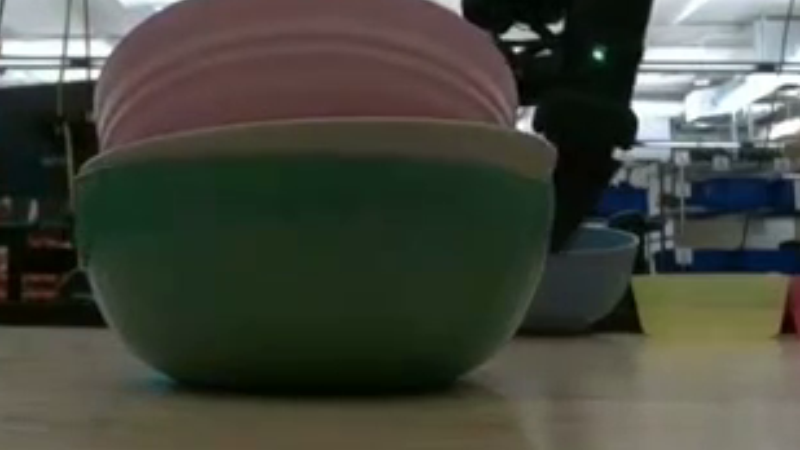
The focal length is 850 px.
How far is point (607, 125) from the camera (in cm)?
49.7
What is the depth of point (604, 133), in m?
0.497
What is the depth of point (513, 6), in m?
0.605
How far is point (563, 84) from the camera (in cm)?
57.1
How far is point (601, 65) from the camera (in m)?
0.560
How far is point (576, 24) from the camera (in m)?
0.569
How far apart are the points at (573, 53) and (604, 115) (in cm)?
8.6
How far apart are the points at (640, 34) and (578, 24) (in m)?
0.042
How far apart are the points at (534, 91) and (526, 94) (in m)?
0.006
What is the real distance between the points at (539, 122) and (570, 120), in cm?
1.8
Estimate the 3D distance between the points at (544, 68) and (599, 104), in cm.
8.2
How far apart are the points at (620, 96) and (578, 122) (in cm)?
8.1
